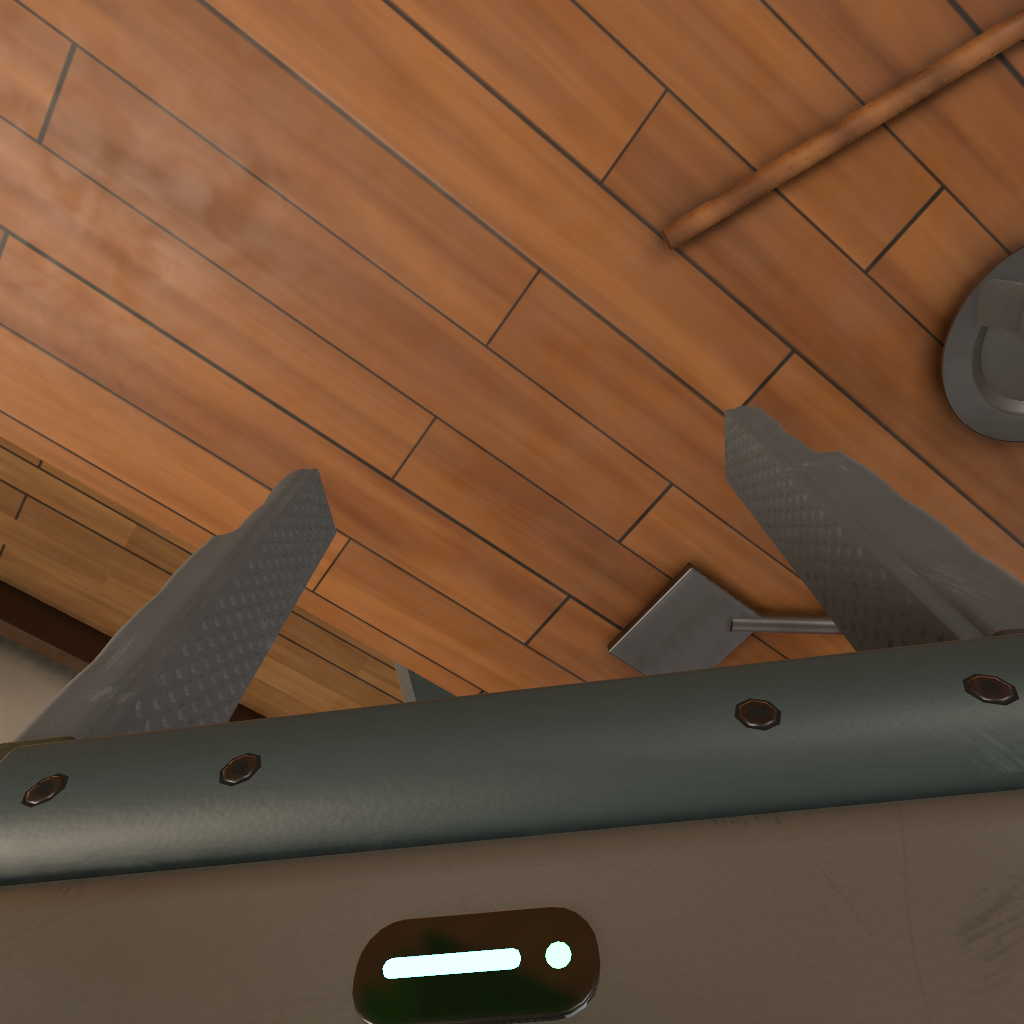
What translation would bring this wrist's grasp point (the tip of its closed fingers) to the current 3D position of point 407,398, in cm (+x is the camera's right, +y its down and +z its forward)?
(-7.5, -6.6, 23.8)

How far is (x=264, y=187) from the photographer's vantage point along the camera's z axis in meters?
0.391

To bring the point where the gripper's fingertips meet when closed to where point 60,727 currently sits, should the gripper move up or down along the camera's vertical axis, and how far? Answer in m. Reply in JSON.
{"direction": "down", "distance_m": 0.047}

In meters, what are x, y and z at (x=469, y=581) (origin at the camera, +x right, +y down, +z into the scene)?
(-0.034, 0.055, 0.508)

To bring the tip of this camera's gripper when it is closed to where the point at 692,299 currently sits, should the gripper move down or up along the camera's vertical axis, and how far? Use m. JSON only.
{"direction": "up", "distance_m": 0.125}

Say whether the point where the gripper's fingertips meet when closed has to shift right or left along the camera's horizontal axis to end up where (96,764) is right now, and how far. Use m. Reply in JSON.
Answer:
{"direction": "left", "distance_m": 0.054}

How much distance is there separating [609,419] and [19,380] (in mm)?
409

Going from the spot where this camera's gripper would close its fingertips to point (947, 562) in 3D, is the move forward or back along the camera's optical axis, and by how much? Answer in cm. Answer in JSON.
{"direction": "back", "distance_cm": 10.1}

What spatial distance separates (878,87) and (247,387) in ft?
1.402

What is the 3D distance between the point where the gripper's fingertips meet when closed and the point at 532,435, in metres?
0.252

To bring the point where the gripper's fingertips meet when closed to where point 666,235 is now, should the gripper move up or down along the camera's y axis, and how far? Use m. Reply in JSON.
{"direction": "up", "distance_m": 0.154}

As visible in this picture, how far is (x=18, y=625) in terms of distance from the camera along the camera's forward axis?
51.58 inches

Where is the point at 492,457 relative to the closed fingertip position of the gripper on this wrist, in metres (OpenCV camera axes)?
(-0.017, -0.027, 0.255)

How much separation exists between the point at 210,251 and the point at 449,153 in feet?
0.535

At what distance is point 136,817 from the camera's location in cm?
7.0

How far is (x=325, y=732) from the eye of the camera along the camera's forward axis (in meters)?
0.077

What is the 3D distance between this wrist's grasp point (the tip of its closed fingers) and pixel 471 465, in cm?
26.1

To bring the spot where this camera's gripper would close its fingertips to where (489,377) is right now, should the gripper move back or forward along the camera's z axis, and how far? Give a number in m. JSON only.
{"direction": "forward", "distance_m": 0.231}

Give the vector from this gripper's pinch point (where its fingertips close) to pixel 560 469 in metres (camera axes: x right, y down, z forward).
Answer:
(0.032, -0.018, 0.258)

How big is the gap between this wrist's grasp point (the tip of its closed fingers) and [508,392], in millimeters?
245
